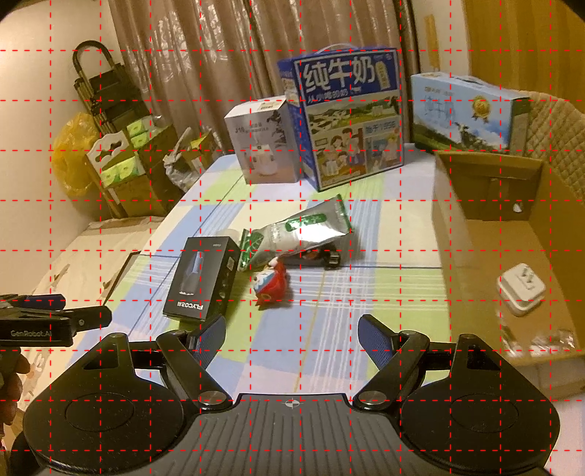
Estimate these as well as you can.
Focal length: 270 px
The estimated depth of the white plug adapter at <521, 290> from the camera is twenty-five centimetres.
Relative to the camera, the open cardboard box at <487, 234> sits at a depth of thirty-seven centimetres.
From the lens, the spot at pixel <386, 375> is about six centimetres away.
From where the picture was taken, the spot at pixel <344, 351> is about thirty centimetres away.
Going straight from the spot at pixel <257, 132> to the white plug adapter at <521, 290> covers fifty-five centimetres.
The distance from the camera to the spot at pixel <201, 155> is one hundred thirteen centimetres.
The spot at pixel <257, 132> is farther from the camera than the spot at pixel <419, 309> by twenty-two centimetres.
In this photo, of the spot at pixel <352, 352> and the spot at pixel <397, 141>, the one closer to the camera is the spot at pixel <352, 352>.
